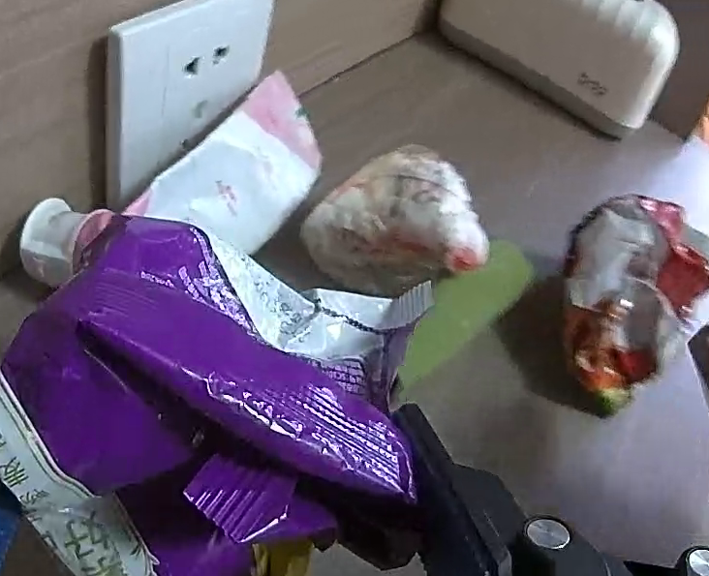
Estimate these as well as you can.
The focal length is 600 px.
is the cream ribbed box at [559, 49] more distant from the lens than the crushed red-and-silver chip bag at [636, 291]
(Y/N)

Y

depth of the crumpled purple snack bag at [196, 417]

3.3 inches

In this picture, how far from the camera is the white wall socket at [191, 88]?

8.3 inches

Determine whether the pink-and-white pouch at [244, 180] is located at a distance greater than 15 inches from the camera. (Y/N)

N

